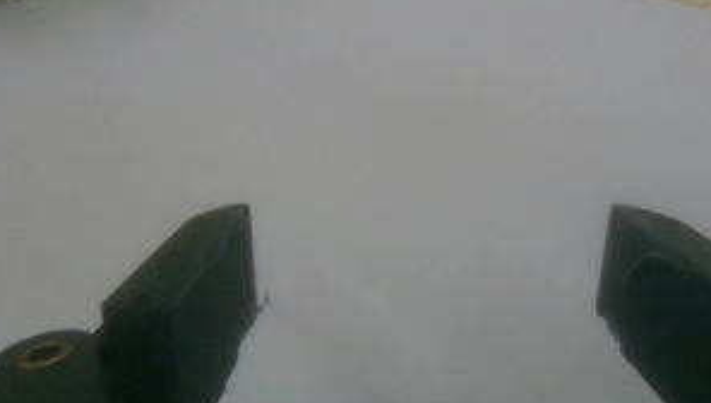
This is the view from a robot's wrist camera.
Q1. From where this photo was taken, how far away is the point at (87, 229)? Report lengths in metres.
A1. 0.203 metres from the camera.

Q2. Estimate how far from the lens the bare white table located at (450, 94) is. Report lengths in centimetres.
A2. Approximately 27.5 centimetres.

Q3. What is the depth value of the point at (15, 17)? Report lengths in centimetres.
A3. Maybe 34.3 centimetres.

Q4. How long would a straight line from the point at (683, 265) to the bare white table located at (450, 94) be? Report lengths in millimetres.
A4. approx 212 millimetres

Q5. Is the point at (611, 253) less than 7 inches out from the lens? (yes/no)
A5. Yes

